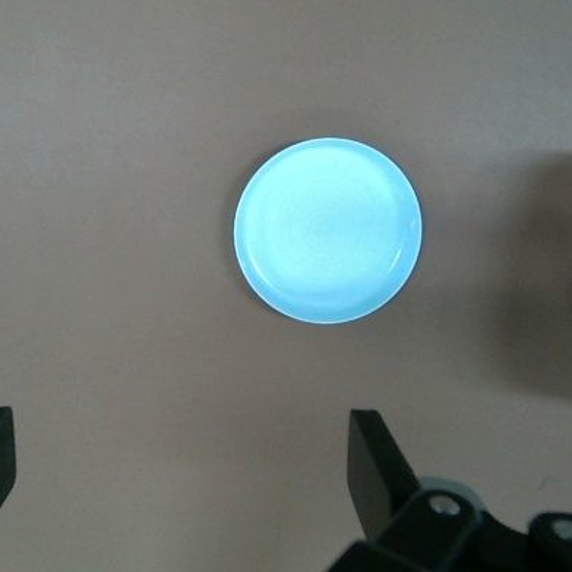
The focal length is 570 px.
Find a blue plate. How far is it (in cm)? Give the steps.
Location: (329, 230)
Endpoints: (233, 231), (423, 231)
Apparent span = 423 - 233 = 190 px
Actual span ~ 18.7 cm
Depth = focal length * actual span / apparent span = 570 * 18.7 / 190 = 56.1 cm
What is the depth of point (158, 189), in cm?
57.6
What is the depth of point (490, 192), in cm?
57.0
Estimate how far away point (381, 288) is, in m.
0.57
